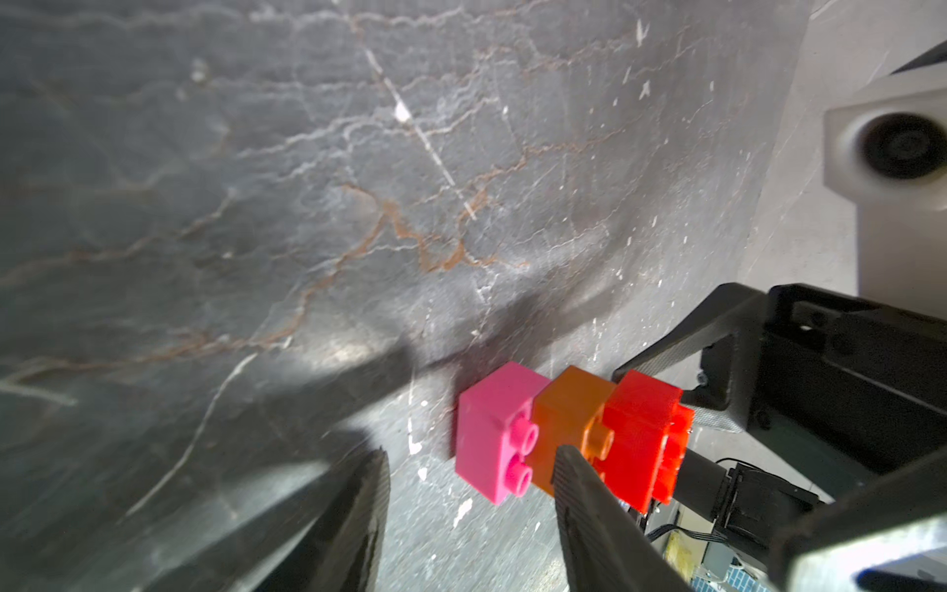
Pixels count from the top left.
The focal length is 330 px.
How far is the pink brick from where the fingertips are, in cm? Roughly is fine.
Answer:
around 1 centimetre
